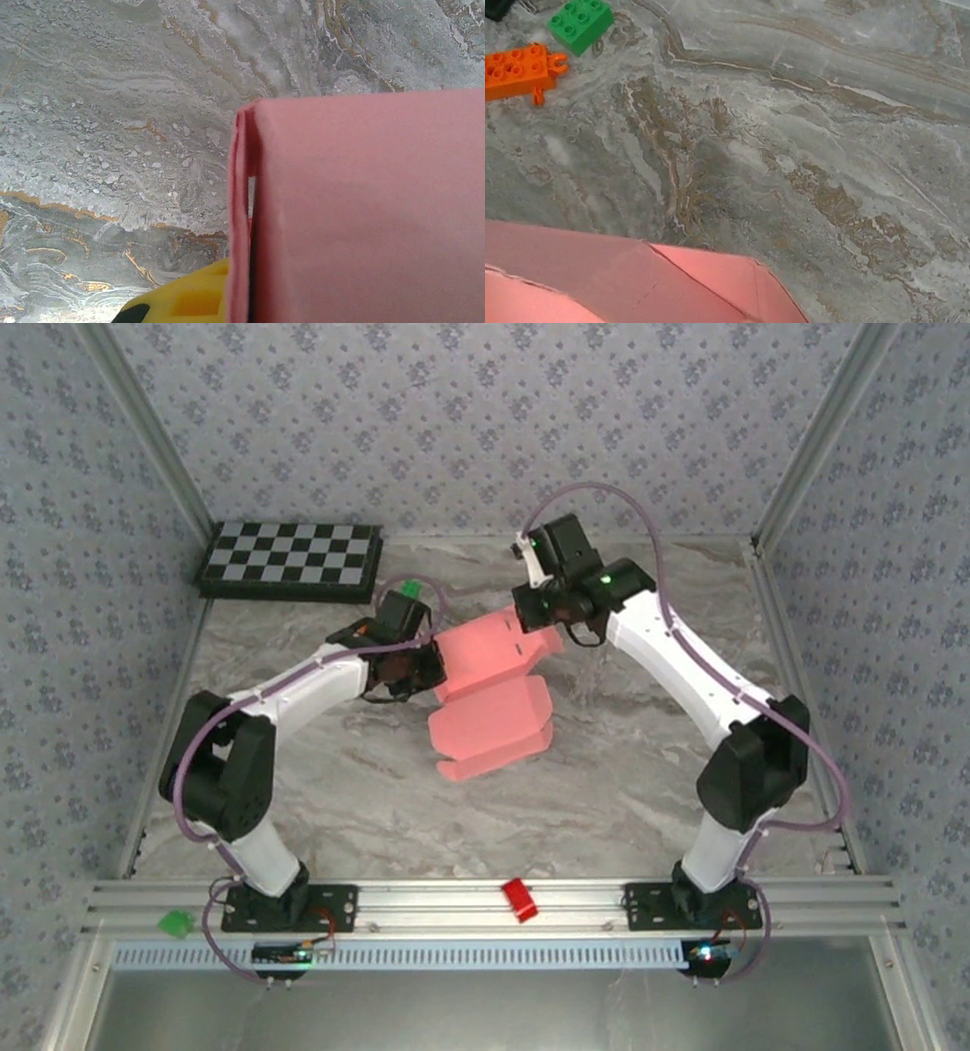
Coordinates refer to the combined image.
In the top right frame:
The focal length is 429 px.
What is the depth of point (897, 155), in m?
0.336
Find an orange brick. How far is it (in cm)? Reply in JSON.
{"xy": [491, 74], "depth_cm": 35.1}
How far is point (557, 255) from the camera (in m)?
0.153
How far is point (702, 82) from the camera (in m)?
0.362
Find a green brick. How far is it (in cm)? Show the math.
Location: (579, 20)
Edges: (560, 42), (602, 0)
Size in pixels = sqrt((602 - 560)^2 + (42 - 0)^2) = 59 px
True size: about 5.0 cm
Depth = focal length * true size / size in pixels = 429 * 5.0 / 59 = 36.4 cm
